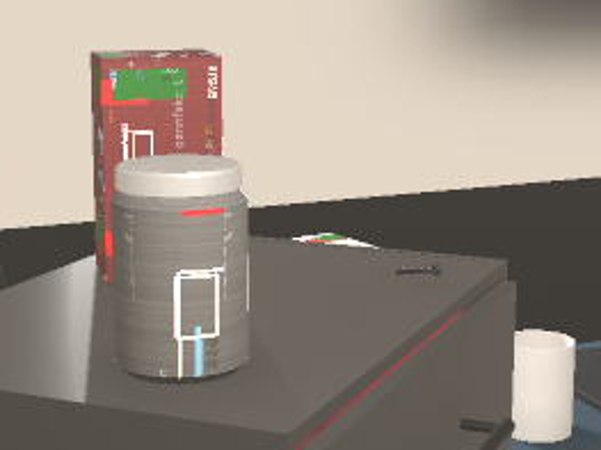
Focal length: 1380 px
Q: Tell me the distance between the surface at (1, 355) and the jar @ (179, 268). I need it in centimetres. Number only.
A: 15
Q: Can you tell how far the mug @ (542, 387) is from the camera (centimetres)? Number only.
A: 157
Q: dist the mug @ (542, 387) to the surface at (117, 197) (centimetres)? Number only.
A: 91
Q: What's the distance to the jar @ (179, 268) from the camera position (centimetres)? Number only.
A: 76
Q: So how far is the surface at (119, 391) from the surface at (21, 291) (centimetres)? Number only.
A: 25
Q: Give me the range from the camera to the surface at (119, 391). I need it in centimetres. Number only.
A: 77
